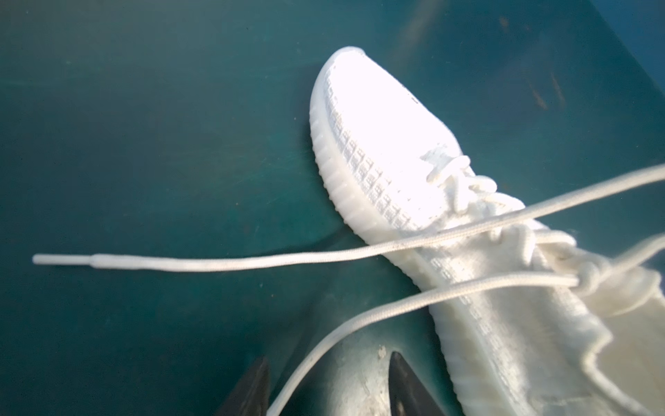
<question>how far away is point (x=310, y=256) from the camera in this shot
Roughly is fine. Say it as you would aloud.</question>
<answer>Thirteen centimetres.</answer>
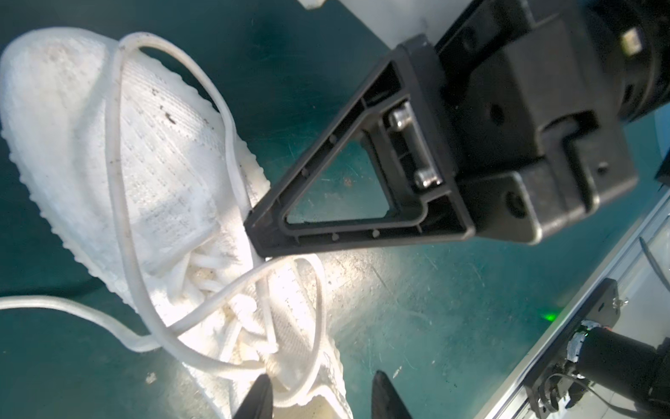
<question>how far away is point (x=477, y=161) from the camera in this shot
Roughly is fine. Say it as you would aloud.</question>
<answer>Nine centimetres.</answer>
